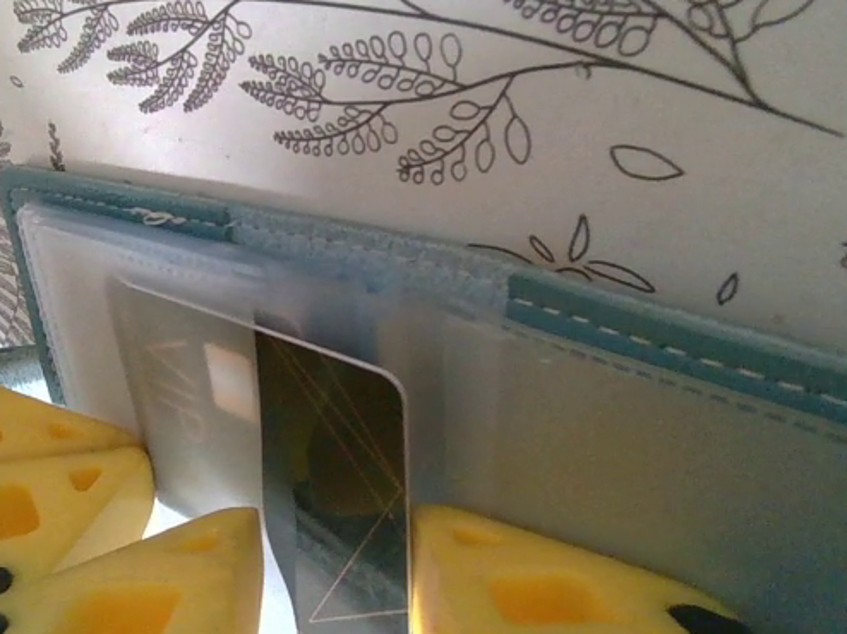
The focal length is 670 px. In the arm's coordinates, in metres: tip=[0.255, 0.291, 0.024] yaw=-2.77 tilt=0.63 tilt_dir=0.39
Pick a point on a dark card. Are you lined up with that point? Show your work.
Dark card: pixel (330, 418)
Spot straight below the gripper: (335, 533)
Offset right in the image ~ -0.001 m
Offset up in the image ~ 0.019 m
Image right, in the arm's axes = (cos(yaw), sin(yaw)) = (cos(-2.77), sin(-2.77)) = (-0.932, -0.363)
Image up, in the arm's axes = (-sin(yaw), cos(yaw)) = (0.363, -0.932)
Move = offset right * image right + offset up * image up = -0.001 * (-0.932, -0.363) + 0.019 * (0.363, -0.932) = (0.008, -0.017) m
Goal = tip + move = (0.255, 0.291) + (0.008, -0.017) = (0.263, 0.274) m
Distance to move = sqrt(0.008**2 + (-0.017)**2) = 0.019 m
Lined up (within 0.02 m)? 0.019 < 0.02, so yes
